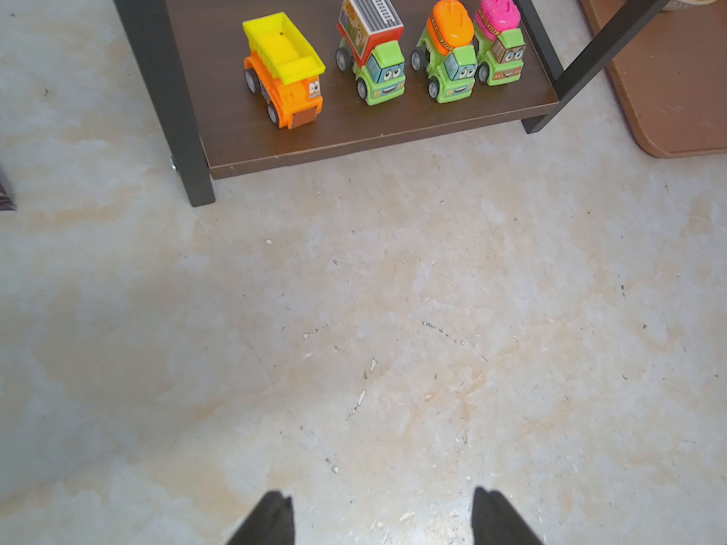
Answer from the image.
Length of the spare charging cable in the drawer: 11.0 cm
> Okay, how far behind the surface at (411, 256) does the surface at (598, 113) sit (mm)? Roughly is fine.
97 millimeters
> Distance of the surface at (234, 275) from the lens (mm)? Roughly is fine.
234 millimeters
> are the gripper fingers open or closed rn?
open
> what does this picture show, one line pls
A gripper's view of a light floor with some toy trucks lined up on a low dark brown shelf.
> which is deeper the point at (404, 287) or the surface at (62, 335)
the point at (404, 287)
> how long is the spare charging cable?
The spare charging cable is 11.0 cm long.
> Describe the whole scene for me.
The camera looks down at a pale, marbled floor with small bits of debris scattered on it. At the top, a dark brown shelf with black legs holds a row of four colorful toy trucks. Two dark gripper tips show at the bottom edge, and part of a brown surface is visible in the upper right.
